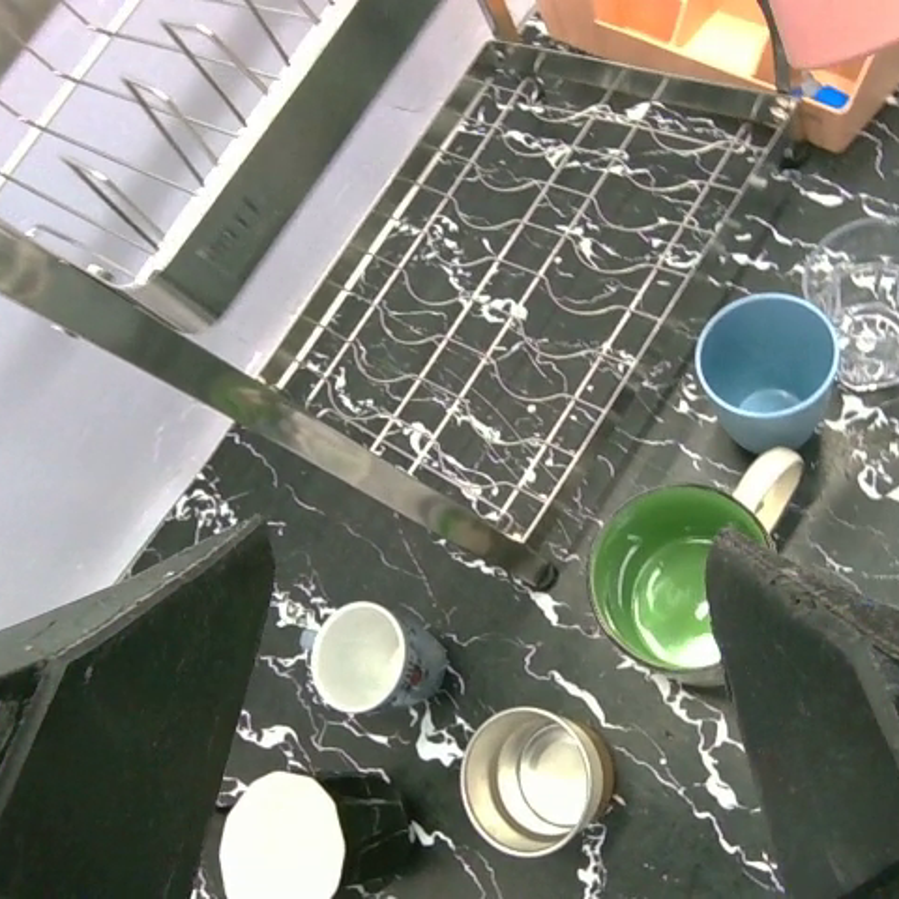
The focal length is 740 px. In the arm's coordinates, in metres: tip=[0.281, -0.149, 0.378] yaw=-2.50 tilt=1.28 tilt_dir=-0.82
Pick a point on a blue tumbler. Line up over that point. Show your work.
Blue tumbler: pixel (766, 354)
Going straight down, the gripper lands at: (688, 693)
Offset right in the image ≈ 0.074 m
Offset up in the image ≈ 0.203 m
Image right, in the arm's axes = (cos(yaw), sin(yaw)) = (cos(-2.50), sin(-2.50)) = (-0.801, -0.598)
Image up, in the arm's axes = (-sin(yaw), cos(yaw)) = (0.598, -0.801)
Move = offset right · image right + offset up · image up = 0.074 · (-0.801, -0.598) + 0.203 · (0.598, -0.801) = (0.062, -0.207) m
Goal = tip + move = (0.281, -0.149) + (0.062, -0.207) = (0.343, -0.356) m
Length of the move = √(0.062² + (-0.207)²) = 0.216 m
Lined up before moving (within 0.02 m)? 0.216 ≥ 0.02, so no
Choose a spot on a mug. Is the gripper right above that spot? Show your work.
Mug: pixel (371, 663)
Going straight down, the gripper lands at: (688, 693)
Offset right in the image ≈ -0.188 m
Offset up in the image ≈ 0.017 m
Image right, in the arm's axes = (cos(yaw), sin(yaw)) = (cos(-2.50), sin(-2.50)) = (-0.801, -0.598)
Image up, in the arm's axes = (-sin(yaw), cos(yaw)) = (0.598, -0.801)
Move = offset right · image right + offset up · image up = -0.188 · (-0.801, -0.598) + 0.017 · (0.598, -0.801) = (0.161, 0.099) m
Goal = tip + move = (0.281, -0.149) + (0.161, 0.099) = (0.442, -0.050) m
Length of the move = √(0.161² + 0.099²) = 0.189 m
Lined up (within 0.02 m)? 0.189 ≥ 0.02, so no
